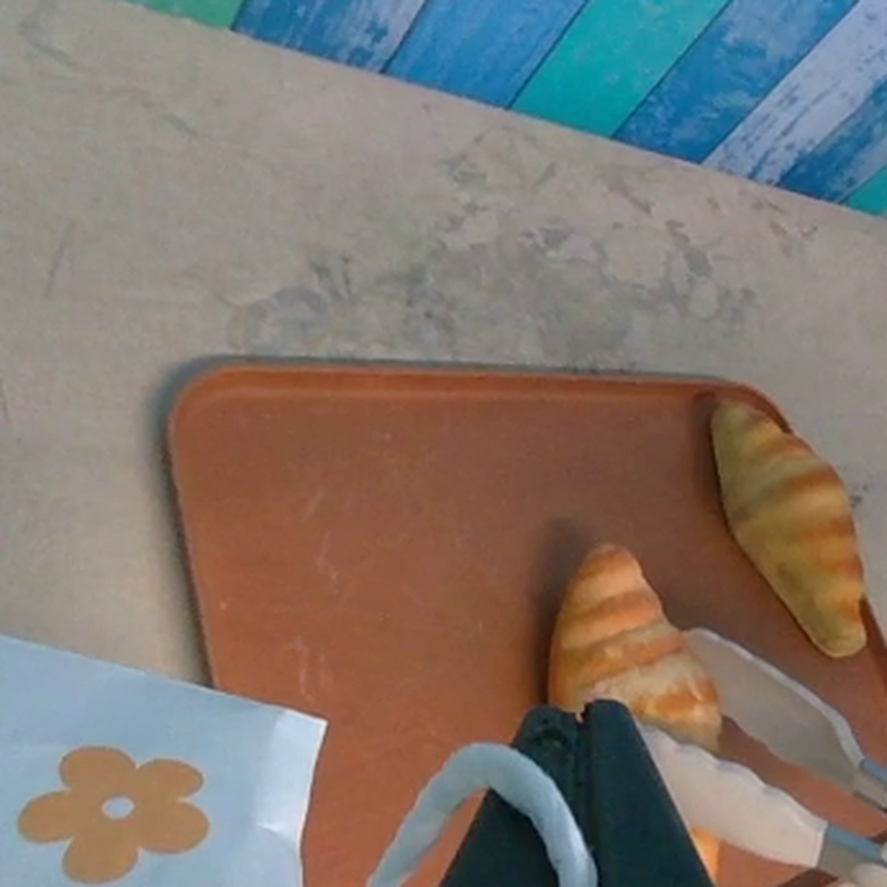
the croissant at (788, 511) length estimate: 13.8 cm.
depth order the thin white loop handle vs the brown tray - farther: The brown tray.
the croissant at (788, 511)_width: 6.2 cm.
